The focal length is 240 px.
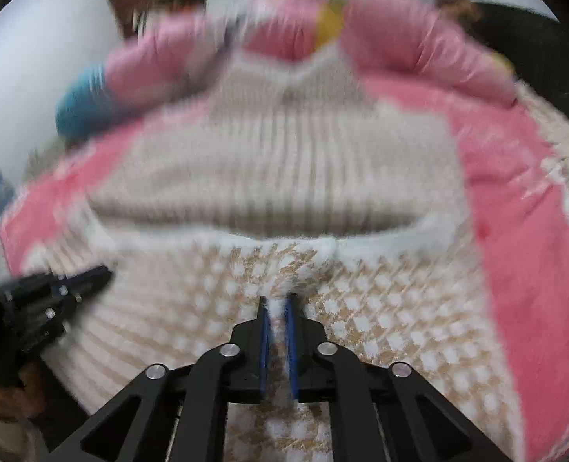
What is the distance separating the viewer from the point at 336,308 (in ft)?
0.376

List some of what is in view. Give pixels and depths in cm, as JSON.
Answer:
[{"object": "beige-and-white houndstooth knit garment", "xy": [278, 174], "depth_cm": 18.0}]

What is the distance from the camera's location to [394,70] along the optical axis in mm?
448

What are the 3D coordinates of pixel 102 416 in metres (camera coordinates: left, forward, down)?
(0.049, 0.036, 0.049)

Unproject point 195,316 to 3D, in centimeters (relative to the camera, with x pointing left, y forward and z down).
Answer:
(4.8, 11.8, 4.6)

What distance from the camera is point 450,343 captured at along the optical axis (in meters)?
0.092

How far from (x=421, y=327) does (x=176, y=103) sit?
2.364ft

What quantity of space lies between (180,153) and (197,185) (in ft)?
0.258

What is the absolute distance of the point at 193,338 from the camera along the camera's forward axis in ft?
0.354

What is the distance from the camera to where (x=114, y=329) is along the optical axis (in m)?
0.113

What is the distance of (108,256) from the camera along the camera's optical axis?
0.170 metres

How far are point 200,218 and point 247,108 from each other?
20.1 cm

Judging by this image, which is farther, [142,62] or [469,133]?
[142,62]

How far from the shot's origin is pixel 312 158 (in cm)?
18.7

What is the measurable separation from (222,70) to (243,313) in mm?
612

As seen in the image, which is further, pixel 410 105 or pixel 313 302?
pixel 410 105

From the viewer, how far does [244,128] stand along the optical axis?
0.249 metres

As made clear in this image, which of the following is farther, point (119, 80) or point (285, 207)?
point (119, 80)
